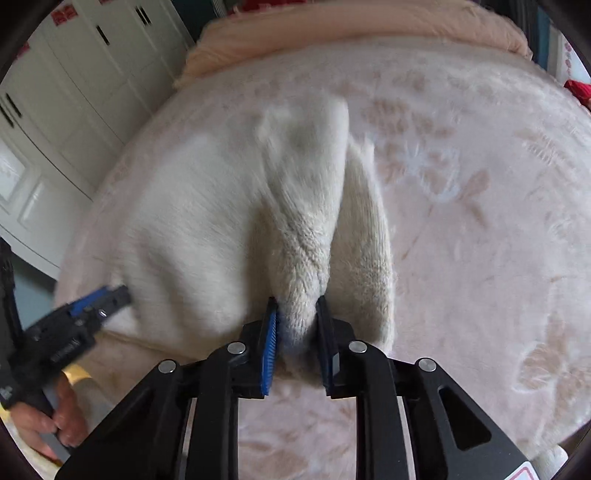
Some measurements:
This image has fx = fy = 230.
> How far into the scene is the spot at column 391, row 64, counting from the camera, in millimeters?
558 millimeters
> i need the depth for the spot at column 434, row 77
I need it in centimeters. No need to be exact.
47 centimeters
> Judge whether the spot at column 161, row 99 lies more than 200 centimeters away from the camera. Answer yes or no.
no
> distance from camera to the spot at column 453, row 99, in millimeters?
383 millimeters
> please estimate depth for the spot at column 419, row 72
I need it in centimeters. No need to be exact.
49 centimeters
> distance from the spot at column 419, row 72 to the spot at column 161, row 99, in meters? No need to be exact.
1.63 meters
